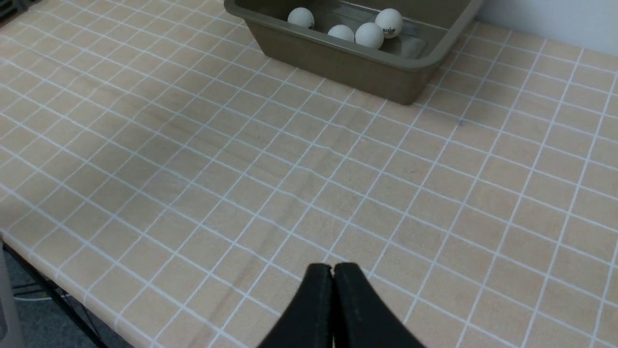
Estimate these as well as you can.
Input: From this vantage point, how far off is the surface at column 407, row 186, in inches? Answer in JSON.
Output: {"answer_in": 19.2}
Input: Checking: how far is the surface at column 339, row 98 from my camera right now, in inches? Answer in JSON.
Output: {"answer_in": 22.9}
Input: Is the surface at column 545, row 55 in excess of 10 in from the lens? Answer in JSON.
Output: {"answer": true}
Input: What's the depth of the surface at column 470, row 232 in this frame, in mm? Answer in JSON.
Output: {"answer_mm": 447}
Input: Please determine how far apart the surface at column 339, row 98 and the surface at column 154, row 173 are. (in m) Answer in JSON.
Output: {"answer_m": 0.253}
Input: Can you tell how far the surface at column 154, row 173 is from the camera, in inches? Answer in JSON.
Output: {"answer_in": 21.0}
